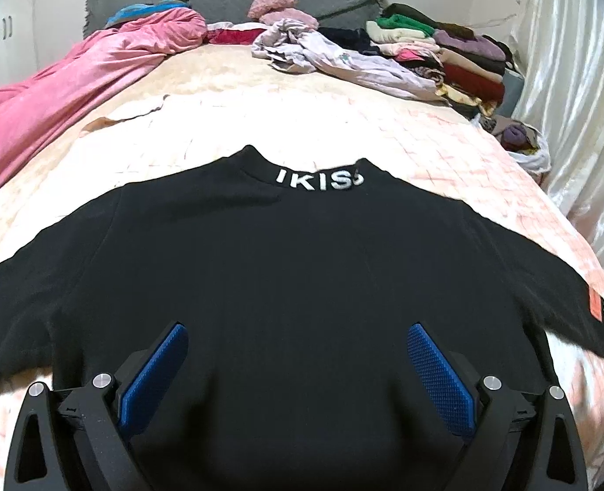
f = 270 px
Prompt: If I'm looking through this camera, how far away is the black long-sleeved sweater at (x=296, y=287), in inches? A rough figure will do.
Response: 7 inches

Prompt: the point at (x=374, y=318) further than 13 inches from cam
Response: No

Prompt: Please tell me the depth of the point at (x=287, y=235) as seen from the camera. [inches] A rough figure will do.
Response: 8 inches

Prompt: Not the pixel distance, the real one: how far is the black long-sleeved sweater at (x=296, y=287) from the point at (x=443, y=354), in inches? A rough figure will do.
Response: 5 inches

Prompt: what is distance of the point at (x=268, y=418) to the camera
[inches] A rough figure will do.
Response: 5 inches

Prompt: How far does the camera sit from the point at (x=327, y=94), in inches? A rough figure will do.
Response: 21 inches

Prompt: Work out how far the point at (x=337, y=225) is from the camera's viewpoint. [inches] A rough figure will do.
Response: 9 inches

